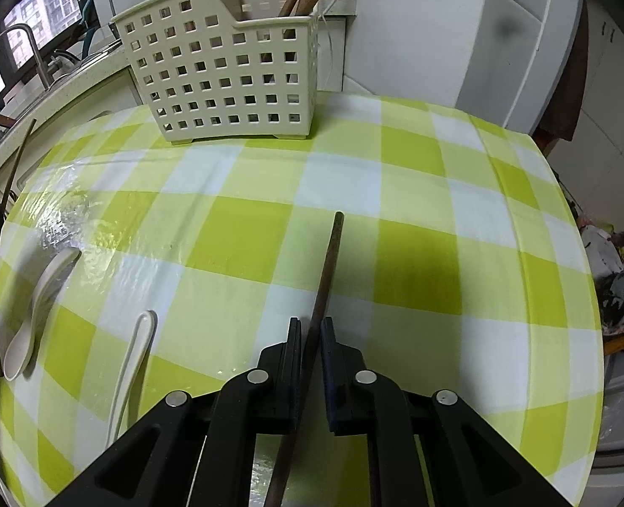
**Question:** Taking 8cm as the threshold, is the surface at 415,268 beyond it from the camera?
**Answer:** Yep

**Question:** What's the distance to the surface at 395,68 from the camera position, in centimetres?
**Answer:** 36.7cm

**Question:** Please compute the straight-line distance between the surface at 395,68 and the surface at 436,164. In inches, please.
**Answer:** 12.5in

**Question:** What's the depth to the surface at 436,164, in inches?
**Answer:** 7.6in

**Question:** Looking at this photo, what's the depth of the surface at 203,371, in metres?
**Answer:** 0.117m

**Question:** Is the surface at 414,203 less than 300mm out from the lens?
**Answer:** Yep

